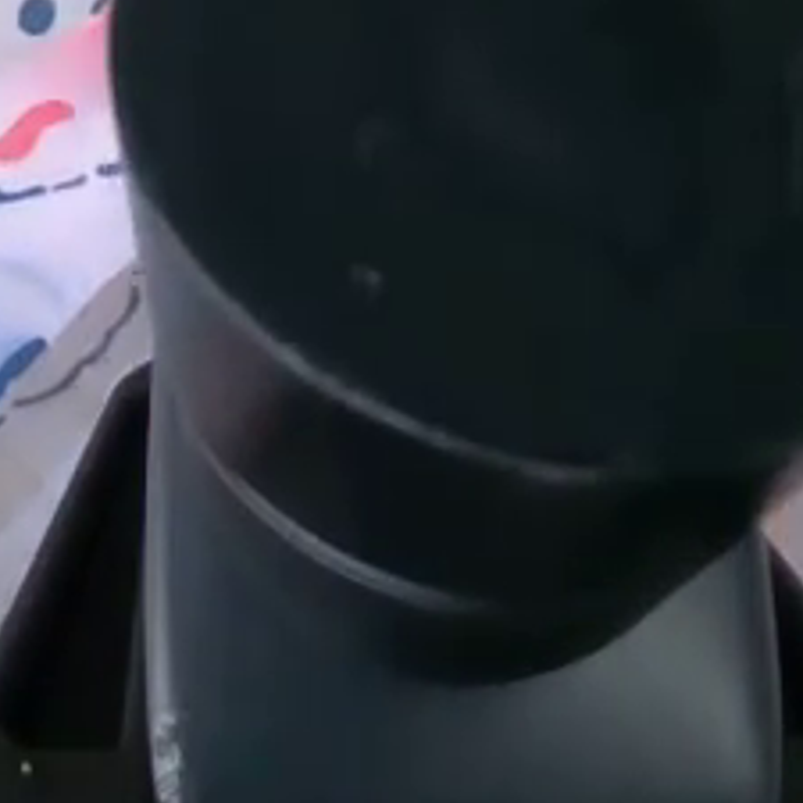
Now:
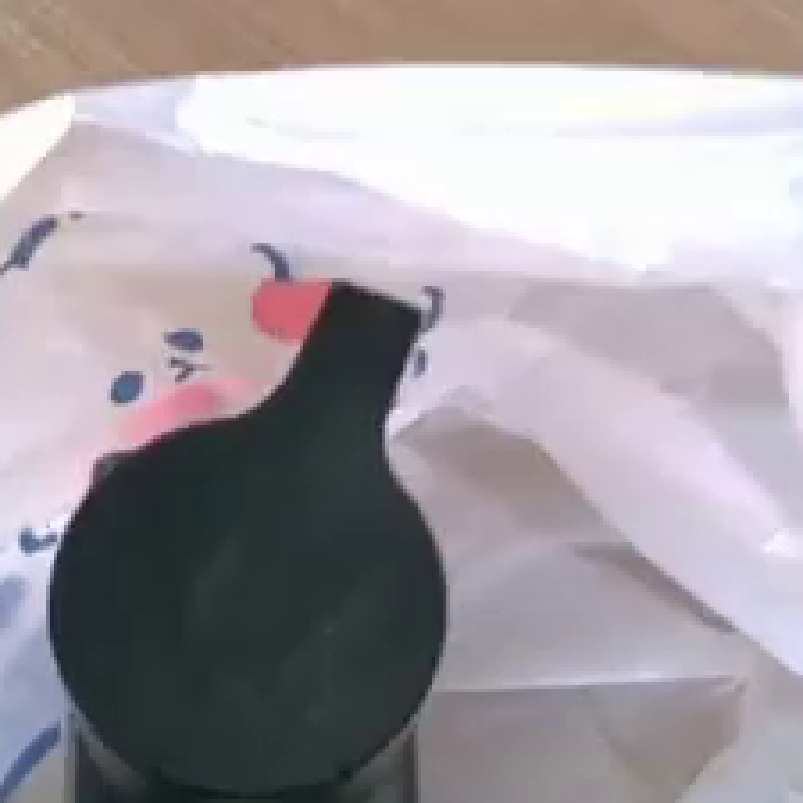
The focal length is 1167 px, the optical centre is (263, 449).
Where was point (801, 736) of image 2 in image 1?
hidden
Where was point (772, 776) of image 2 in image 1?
hidden
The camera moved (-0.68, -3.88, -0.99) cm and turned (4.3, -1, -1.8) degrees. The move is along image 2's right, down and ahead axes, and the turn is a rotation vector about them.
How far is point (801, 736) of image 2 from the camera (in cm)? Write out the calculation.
In image 1: hidden, so can't triangulate
Depth ≈ 20.7 cm
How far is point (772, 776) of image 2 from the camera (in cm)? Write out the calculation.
In image 1: hidden, so can't triangulate
Depth ≈ 20.5 cm
